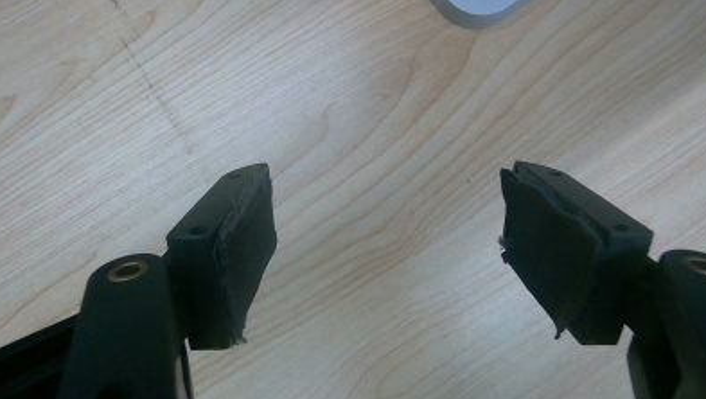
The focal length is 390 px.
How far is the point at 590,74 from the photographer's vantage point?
0.195m

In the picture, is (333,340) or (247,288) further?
(333,340)

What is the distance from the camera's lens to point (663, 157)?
0.188m

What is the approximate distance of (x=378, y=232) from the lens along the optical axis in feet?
0.619

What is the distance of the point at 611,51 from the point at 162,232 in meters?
0.245

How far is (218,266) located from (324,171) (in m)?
0.122

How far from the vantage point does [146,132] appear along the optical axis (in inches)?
7.86

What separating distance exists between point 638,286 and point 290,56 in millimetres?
181

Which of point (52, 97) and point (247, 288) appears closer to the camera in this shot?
point (247, 288)

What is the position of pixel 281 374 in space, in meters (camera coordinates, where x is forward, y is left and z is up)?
(0.182, 0.033, -0.082)

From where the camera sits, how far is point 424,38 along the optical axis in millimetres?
201

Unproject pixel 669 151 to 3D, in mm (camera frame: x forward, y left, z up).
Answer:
(188, -158, 24)

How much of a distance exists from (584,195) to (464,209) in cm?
10.3

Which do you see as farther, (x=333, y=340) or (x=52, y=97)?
(x=52, y=97)

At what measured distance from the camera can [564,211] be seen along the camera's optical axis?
3.29 inches

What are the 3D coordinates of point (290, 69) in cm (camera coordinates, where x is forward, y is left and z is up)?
(20.1, 3.2, 6.7)

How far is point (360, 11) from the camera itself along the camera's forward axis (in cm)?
20.4

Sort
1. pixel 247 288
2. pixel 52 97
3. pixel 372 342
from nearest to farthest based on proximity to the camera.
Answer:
pixel 247 288, pixel 372 342, pixel 52 97

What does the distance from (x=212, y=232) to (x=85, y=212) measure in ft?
0.526

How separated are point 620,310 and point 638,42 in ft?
0.608

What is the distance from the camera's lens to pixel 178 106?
7.91 inches

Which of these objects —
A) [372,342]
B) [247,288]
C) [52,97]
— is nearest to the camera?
[247,288]

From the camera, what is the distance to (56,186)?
198 mm
